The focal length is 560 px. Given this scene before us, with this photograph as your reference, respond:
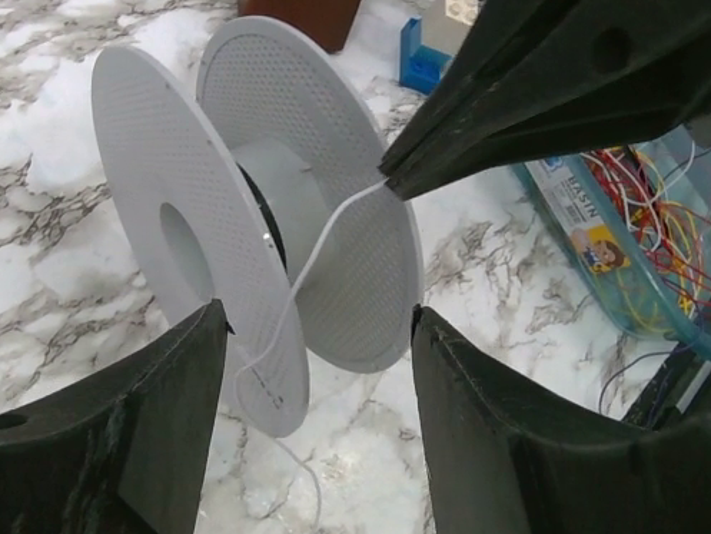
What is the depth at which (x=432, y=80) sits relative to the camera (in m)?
0.496

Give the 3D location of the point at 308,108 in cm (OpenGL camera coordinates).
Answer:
(-2.1, 7.2, -25.0)

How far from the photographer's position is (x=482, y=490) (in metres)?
0.075

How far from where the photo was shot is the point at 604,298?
0.517 m

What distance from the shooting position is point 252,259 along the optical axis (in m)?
0.206

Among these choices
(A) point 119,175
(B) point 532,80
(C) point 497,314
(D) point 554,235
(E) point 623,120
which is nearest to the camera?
(B) point 532,80

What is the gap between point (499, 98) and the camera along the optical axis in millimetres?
129

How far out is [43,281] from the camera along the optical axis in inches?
13.14

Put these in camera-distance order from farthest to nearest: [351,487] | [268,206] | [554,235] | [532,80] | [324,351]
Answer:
[554,235], [351,487], [324,351], [268,206], [532,80]

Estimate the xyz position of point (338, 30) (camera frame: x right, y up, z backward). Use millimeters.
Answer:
(-14, 195, -455)

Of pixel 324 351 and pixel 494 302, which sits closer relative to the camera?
pixel 324 351

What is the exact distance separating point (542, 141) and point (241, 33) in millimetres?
170

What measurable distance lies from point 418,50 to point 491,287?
8.43 inches

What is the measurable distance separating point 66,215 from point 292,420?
213mm

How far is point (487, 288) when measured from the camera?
479 mm

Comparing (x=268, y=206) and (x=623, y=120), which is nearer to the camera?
(x=623, y=120)

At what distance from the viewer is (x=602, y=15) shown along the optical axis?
4.07 inches

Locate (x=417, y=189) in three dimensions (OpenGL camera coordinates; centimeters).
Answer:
(1.8, 2.3, -16.7)

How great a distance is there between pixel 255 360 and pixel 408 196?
0.114 m

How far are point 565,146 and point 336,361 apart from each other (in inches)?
8.21

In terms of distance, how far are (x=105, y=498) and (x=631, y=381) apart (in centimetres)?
53.5

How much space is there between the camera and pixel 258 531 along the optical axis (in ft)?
1.136
